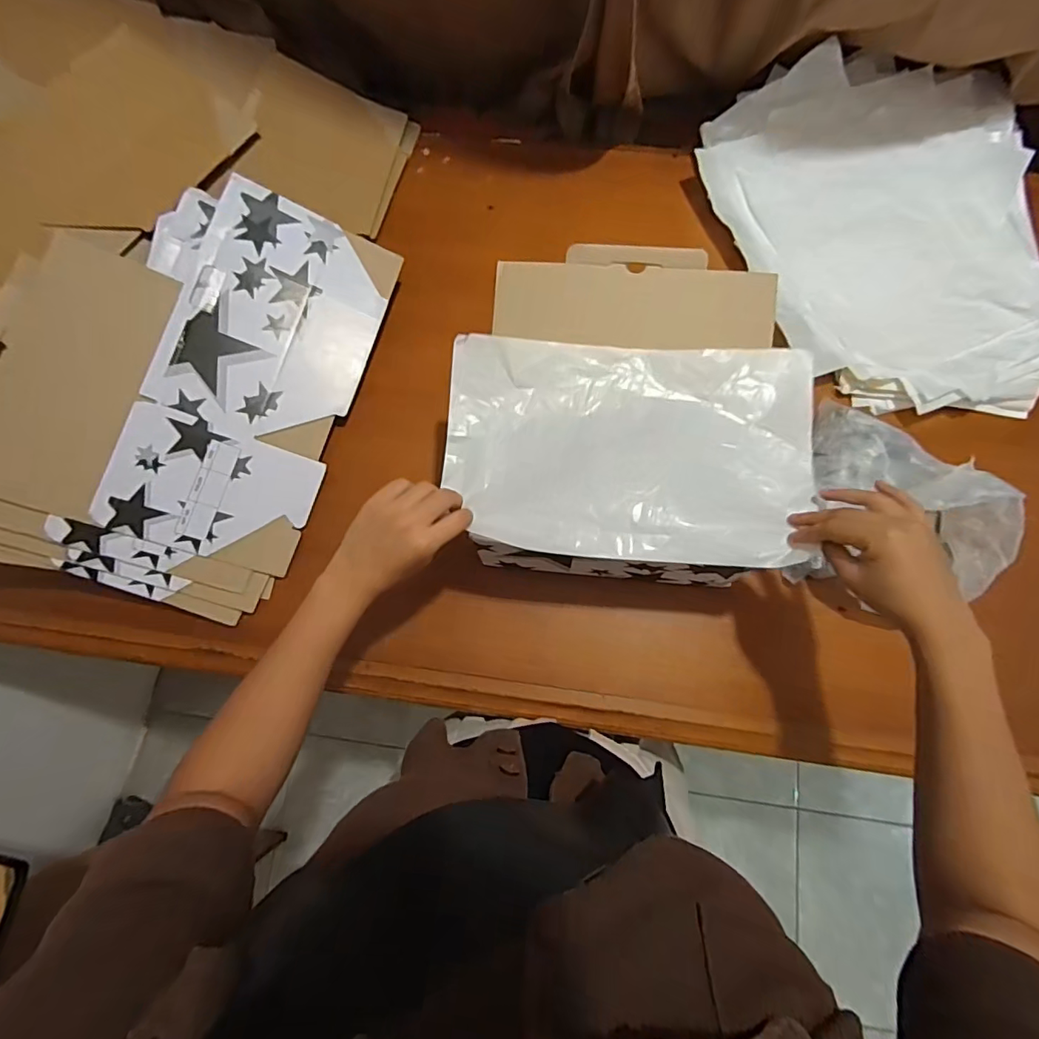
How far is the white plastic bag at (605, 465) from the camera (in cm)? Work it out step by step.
Edge pixels: (446, 443), (811, 460)
Real size ~ 34.7 cm
Size in pixels = sqrt((811 - 446)**2 + (460 - 443)**2) = 365 px
Focal length ~ 500 px
Distance from the camera = focal length * real size / size in pixels = 500 * 34.7 / 365 = 47.5 cm
